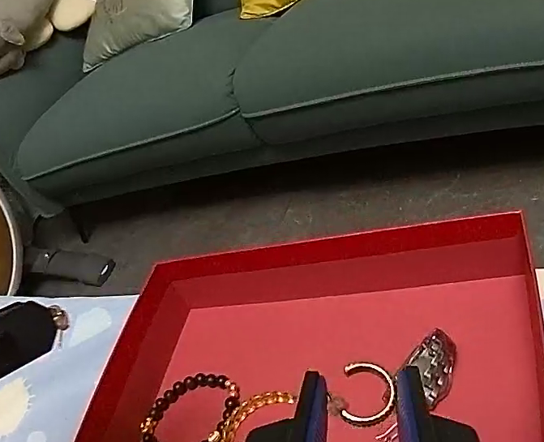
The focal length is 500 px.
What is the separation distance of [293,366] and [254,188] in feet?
3.21

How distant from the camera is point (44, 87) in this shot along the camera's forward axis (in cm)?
129.1

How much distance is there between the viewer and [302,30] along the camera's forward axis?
2.733ft

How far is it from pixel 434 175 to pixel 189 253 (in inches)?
22.94

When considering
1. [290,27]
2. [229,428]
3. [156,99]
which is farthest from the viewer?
[156,99]

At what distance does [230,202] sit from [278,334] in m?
0.96

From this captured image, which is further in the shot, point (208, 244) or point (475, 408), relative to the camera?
point (208, 244)

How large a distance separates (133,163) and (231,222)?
0.29 metres

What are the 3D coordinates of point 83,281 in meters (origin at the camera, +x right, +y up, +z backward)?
(-0.513, -0.154, -1.273)

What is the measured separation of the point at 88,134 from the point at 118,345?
856 mm

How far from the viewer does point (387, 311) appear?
28.6 centimetres

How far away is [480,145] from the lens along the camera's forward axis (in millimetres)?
1008

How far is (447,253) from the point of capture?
266 millimetres

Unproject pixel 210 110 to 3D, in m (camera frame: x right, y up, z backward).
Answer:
(-0.114, 0.198, -0.884)

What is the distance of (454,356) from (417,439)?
0.552ft

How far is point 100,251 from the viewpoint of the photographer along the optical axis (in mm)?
1360

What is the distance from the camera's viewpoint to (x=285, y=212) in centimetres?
112.4

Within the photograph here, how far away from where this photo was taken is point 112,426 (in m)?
0.27

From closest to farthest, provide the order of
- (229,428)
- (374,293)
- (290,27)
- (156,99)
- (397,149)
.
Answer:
1. (229,428)
2. (374,293)
3. (290,27)
4. (156,99)
5. (397,149)

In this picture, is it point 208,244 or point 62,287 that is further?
point 62,287

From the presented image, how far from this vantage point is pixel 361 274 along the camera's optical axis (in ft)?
0.96

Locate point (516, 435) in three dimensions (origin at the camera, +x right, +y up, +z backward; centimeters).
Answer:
(11.0, -9.9, -19.4)
